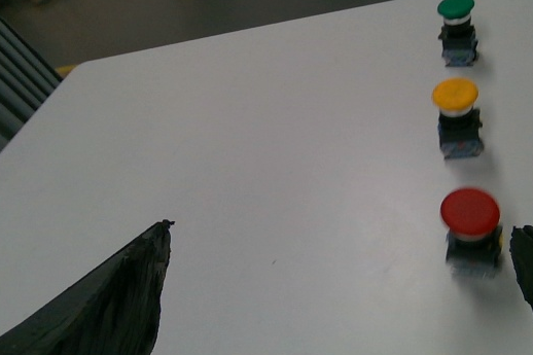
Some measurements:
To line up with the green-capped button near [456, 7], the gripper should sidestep right.
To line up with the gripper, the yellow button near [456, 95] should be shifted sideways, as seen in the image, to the left.
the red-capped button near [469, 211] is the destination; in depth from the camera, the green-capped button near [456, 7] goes closer
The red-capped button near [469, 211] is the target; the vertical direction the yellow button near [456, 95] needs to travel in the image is down.
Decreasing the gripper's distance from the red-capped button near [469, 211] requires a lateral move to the right.
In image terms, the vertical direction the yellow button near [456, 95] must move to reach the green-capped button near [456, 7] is up.
